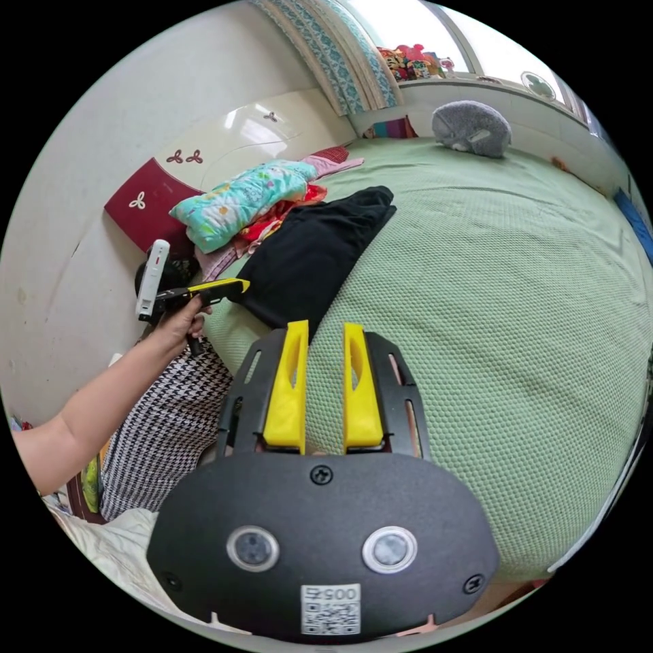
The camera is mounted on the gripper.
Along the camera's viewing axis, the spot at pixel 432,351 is 240 millimeters out.
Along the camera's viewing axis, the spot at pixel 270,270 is 408 millimeters out.
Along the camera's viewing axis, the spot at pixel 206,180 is 666 millimeters out.
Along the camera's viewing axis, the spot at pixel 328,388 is 269 millimeters out.
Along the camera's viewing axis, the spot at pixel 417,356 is 245 millimeters out.
